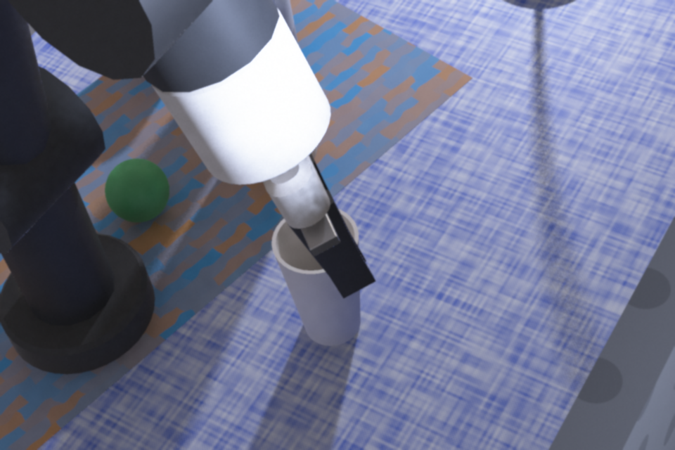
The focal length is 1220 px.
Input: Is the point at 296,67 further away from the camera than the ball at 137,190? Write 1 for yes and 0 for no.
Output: 0
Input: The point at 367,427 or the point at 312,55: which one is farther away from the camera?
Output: point at 312,55
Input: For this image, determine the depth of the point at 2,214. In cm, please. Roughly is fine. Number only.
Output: 84
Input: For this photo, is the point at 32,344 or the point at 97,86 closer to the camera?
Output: point at 32,344
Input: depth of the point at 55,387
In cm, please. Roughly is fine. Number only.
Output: 100
